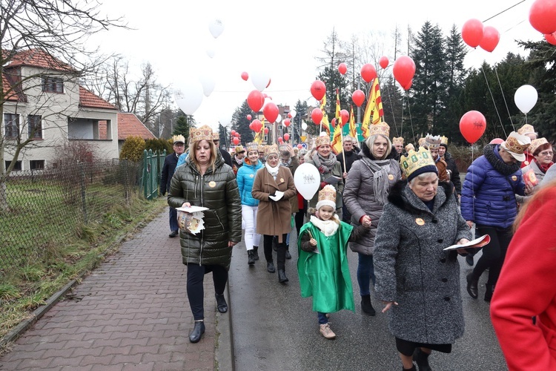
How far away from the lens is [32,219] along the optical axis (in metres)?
6.26

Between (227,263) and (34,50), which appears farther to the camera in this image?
(34,50)

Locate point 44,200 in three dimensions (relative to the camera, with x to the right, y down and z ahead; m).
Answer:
(-3.75, 0.24, 6.47)

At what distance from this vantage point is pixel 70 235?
7.26 m

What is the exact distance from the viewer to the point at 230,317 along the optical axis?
4535mm

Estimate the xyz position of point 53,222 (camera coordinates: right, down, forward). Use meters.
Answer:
(-3.76, 0.62, 6.74)

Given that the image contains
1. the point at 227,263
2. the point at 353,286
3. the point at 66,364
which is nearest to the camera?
the point at 66,364

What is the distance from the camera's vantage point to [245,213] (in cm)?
692

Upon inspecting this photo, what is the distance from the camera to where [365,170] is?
462 centimetres

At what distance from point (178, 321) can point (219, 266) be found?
74cm

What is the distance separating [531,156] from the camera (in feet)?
20.2

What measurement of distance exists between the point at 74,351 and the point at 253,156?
4.15 m

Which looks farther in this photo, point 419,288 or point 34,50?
point 34,50

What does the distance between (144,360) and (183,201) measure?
1.48 meters

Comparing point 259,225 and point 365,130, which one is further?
point 365,130

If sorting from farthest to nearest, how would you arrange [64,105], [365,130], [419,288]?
[64,105], [365,130], [419,288]

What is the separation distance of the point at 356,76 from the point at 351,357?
125 ft

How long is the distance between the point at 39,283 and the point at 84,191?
3.33 m

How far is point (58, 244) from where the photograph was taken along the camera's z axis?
6.59m

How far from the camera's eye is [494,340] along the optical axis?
4004mm

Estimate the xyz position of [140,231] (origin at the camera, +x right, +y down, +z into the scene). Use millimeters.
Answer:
(-3266, 1083, 9586)

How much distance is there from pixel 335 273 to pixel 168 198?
1.89 meters

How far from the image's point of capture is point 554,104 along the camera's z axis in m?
17.8
